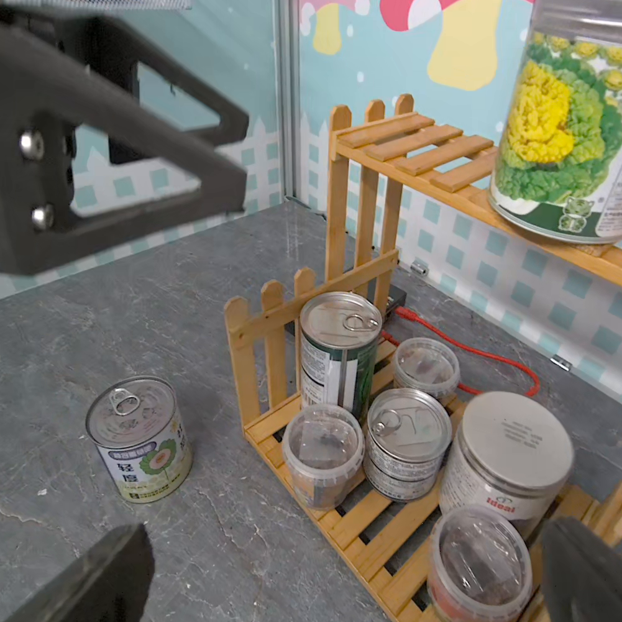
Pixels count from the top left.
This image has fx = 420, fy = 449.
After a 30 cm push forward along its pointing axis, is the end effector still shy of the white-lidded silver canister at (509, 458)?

no

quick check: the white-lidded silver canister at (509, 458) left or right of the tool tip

right

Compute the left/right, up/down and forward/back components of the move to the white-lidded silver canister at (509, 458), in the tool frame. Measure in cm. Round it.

right 12 cm / down 14 cm / forward 17 cm

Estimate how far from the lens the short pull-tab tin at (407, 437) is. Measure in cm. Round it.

approximately 37 cm

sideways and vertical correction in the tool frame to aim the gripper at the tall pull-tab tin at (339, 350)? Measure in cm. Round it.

left 1 cm / down 10 cm

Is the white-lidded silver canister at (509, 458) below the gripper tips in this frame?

no

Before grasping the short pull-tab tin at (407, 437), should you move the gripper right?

yes

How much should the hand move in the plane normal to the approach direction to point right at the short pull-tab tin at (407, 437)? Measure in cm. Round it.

right 5 cm / down 17 cm

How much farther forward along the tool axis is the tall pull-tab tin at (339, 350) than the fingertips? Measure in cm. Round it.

approximately 25 cm

